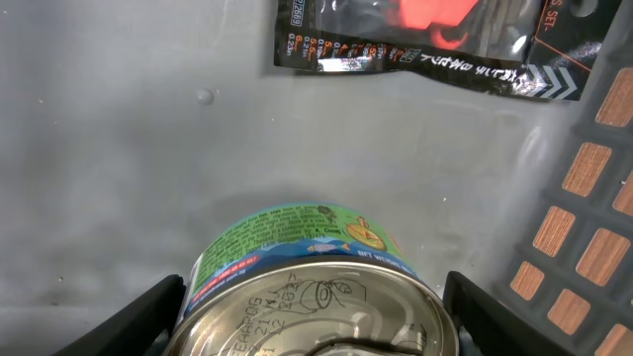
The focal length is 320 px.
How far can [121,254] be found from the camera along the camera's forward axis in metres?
0.141

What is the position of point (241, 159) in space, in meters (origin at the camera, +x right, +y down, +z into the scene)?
(-0.033, -0.008, 0.139)

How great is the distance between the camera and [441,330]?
0.084 metres

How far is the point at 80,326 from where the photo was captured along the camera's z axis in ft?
0.489

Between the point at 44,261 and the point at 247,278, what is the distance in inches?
4.77

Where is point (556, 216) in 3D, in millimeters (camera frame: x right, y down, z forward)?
(125, 19, 166)

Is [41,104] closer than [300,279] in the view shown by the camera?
No

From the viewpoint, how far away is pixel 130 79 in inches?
4.63

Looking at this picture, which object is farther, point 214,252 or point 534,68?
point 534,68

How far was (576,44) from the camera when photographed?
0.470 ft

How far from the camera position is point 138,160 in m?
0.129

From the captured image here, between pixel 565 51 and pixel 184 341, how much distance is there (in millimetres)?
186

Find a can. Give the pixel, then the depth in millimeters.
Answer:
(296, 246), 74 millimeters

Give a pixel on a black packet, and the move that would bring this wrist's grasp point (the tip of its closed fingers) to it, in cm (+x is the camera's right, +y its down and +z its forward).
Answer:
[425, 40], offset (4.4, -8.9, 3.2)

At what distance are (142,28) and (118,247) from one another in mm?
92

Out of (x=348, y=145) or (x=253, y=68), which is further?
(x=348, y=145)

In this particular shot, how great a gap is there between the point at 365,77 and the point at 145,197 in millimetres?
106

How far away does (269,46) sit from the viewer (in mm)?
124

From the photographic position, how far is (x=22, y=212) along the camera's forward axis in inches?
4.96
